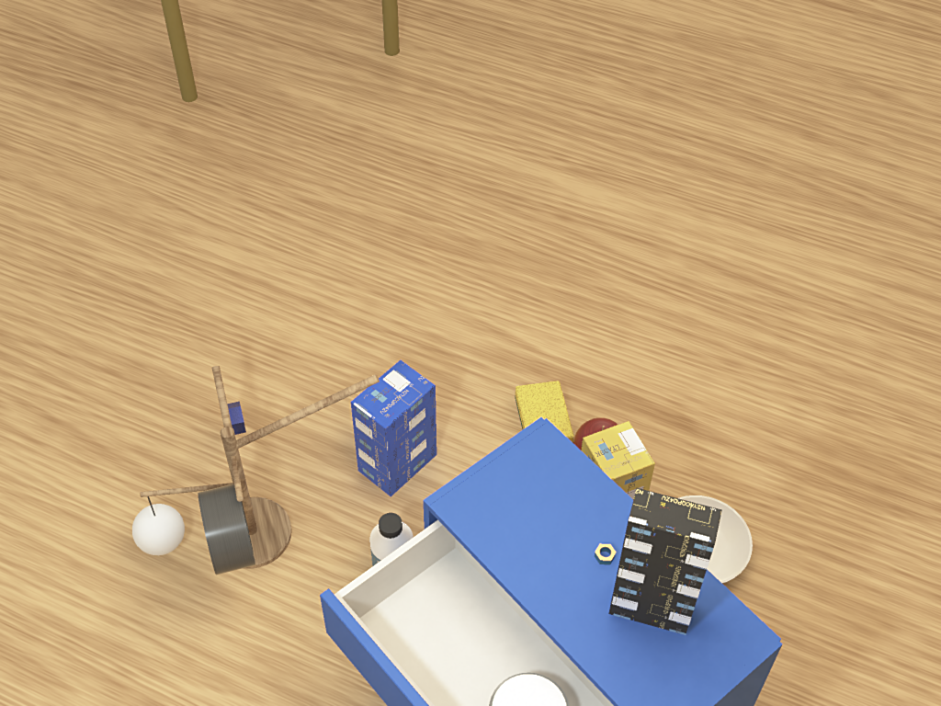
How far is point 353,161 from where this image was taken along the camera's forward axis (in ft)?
7.190

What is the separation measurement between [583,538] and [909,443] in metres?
0.696

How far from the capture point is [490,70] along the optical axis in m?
2.342

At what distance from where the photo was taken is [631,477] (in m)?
1.583

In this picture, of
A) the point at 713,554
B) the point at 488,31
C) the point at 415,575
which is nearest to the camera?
the point at 415,575

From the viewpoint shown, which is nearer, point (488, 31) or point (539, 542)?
point (539, 542)

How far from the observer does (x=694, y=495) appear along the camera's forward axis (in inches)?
68.87

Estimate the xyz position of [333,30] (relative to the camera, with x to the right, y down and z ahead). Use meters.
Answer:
(-0.258, -0.606, 2.407)

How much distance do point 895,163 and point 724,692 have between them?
124.0cm

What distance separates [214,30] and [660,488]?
1.249 meters

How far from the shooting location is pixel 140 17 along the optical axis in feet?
7.963

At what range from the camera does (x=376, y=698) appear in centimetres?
160.0

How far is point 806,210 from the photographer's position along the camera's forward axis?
2131 millimetres

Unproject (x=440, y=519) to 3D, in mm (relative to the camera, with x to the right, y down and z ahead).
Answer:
(-32, 181, 1392)

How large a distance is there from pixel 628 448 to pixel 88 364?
2.755 feet

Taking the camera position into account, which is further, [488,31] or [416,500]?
[488,31]

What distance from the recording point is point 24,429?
72.61 inches

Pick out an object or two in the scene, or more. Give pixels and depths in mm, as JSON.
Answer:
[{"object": "ball", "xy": [158, 529], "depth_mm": 1637}, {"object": "box", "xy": [663, 560], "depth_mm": 1206}]
